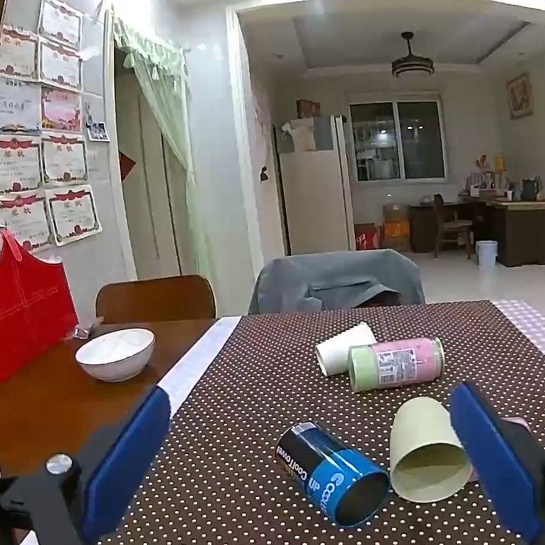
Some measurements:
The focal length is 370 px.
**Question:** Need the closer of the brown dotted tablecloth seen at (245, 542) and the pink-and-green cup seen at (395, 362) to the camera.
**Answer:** the brown dotted tablecloth

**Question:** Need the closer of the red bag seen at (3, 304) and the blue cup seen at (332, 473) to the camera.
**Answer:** the blue cup

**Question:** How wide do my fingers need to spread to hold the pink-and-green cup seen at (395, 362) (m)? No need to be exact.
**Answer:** 0.06 m

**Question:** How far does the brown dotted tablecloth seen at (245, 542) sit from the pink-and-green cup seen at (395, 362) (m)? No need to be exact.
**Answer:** 0.31 m

